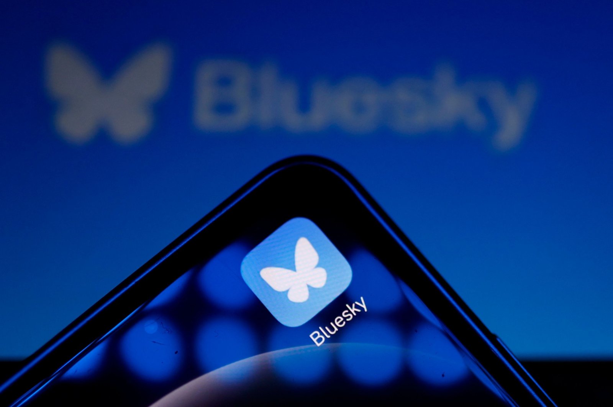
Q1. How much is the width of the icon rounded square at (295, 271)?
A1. 1.0cm.

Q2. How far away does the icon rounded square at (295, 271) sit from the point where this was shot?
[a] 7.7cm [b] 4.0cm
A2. [a] 7.7cm

